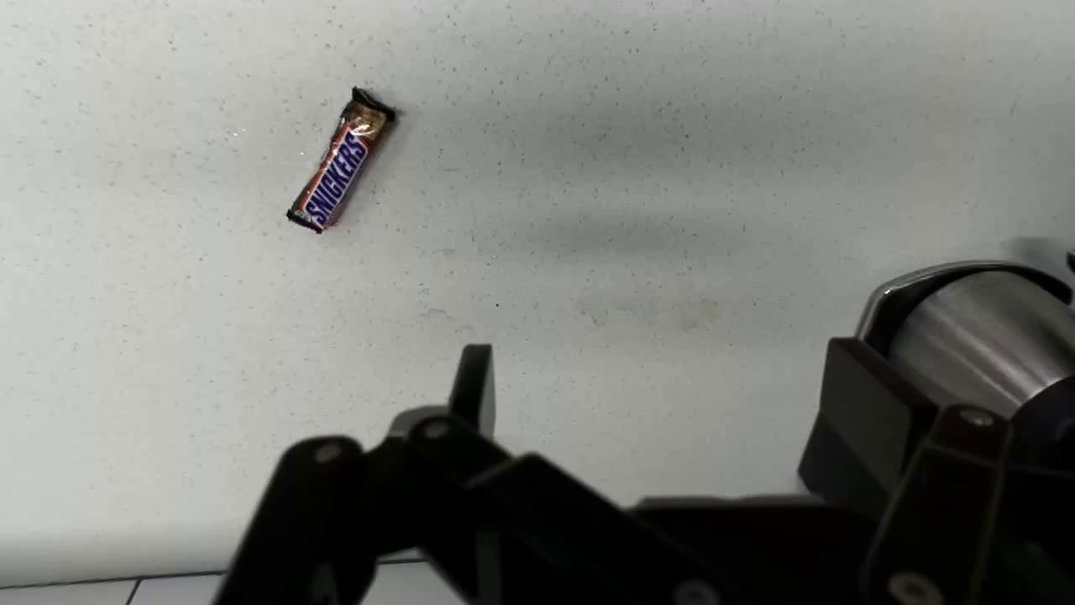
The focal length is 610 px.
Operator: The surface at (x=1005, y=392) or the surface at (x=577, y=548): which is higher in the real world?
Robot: The surface at (x=577, y=548).
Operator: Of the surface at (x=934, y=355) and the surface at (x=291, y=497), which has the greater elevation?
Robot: The surface at (x=291, y=497).
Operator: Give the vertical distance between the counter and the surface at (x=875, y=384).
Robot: Around 14.7 in.
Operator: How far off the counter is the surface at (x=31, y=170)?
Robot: Around 0.0 in.
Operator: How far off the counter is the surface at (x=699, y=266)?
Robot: Around 0.0 in.
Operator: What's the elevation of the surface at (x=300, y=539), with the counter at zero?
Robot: Around 16.0 in.
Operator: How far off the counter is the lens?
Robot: Around 18.4 in.
